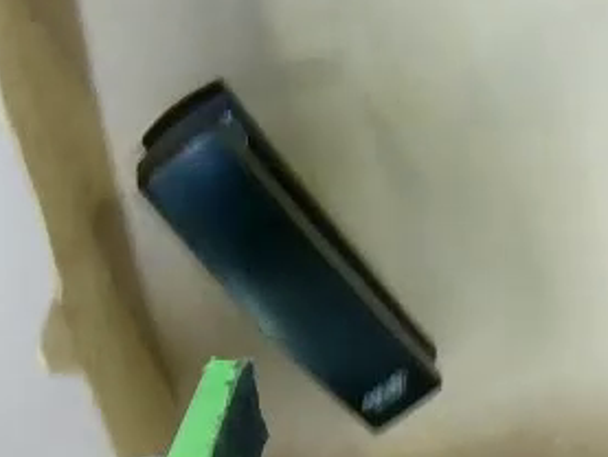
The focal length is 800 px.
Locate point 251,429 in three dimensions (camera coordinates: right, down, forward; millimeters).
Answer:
(-10, 36, 139)

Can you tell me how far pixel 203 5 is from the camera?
24.6 cm

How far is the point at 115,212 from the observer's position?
10.11 inches

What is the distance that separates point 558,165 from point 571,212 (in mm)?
18

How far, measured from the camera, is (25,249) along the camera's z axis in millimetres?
268

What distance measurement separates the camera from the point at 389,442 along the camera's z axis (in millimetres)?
285

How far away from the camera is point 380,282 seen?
10.51 inches

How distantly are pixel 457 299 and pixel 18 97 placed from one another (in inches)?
6.36

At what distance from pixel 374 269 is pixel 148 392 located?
3.37 inches

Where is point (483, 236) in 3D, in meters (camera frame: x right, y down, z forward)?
(0.061, 0.003, 0.266)

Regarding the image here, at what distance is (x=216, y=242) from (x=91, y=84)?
7.8 cm

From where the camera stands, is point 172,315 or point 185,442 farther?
point 172,315

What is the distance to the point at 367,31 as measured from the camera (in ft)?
0.814

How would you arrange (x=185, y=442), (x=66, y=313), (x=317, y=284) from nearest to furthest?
(x=185, y=442) → (x=66, y=313) → (x=317, y=284)

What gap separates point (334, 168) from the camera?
260 millimetres

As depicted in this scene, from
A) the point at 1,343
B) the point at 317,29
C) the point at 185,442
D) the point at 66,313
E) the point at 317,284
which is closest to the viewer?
the point at 185,442

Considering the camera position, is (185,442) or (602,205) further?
(602,205)

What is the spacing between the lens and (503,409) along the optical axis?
0.283 metres

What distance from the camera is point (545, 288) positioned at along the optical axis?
271mm

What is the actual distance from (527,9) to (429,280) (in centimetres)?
9.8

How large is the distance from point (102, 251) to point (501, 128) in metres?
0.134

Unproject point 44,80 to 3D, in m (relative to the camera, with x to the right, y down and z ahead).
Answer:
(-0.071, -0.038, 0.204)

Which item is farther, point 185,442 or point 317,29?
point 317,29
